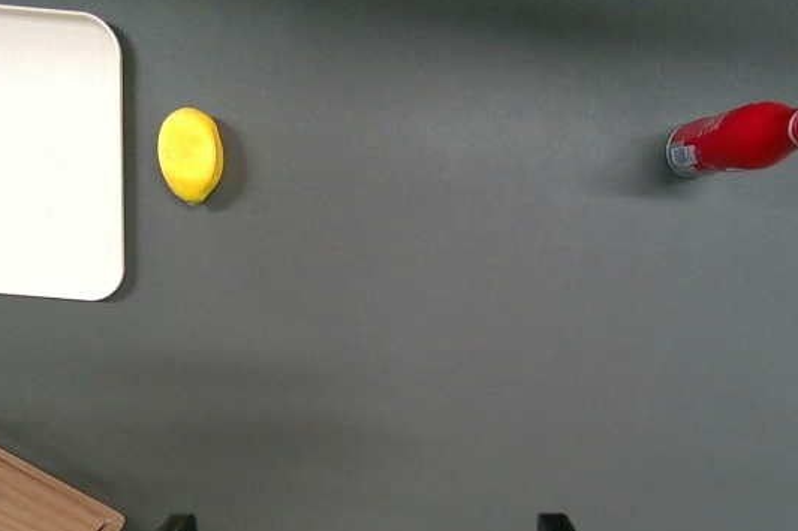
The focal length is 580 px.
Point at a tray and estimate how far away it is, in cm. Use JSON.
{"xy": [17, 86], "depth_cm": 54.3}
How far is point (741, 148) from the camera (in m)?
0.45
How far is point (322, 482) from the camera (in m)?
0.63
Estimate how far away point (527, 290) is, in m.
0.59
